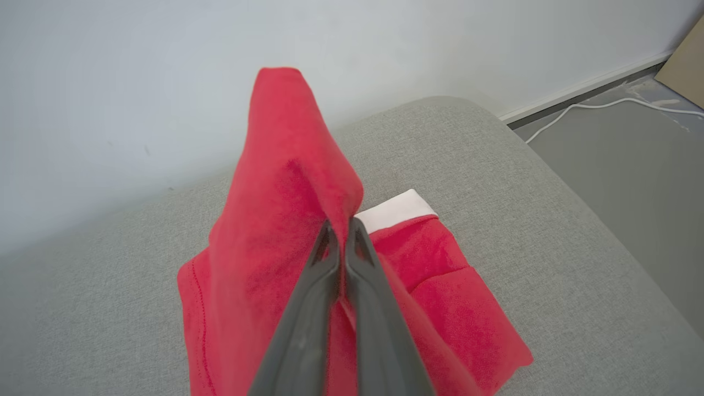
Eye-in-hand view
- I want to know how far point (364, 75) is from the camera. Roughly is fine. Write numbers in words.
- Seventeen inches.
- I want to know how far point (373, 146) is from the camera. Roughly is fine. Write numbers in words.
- Thirteen inches.
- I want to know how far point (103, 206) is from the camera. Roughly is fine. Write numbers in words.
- Eighteen inches.
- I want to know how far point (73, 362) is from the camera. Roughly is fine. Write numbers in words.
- Ten inches.
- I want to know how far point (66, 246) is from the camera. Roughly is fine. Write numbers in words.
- Thirteen inches.
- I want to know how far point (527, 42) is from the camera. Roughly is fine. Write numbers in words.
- Eighteen inches.
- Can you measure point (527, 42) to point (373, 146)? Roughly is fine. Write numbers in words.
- Fifteen inches.
